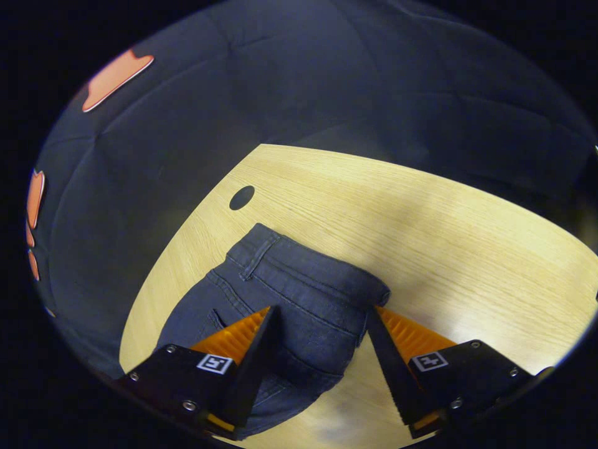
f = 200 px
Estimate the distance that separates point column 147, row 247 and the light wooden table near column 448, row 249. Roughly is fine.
Roughly 22 inches in a straight line.
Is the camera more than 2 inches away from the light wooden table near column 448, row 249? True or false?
true
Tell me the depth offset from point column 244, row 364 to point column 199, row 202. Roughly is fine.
Point column 199, row 202 is farther by 15 inches.
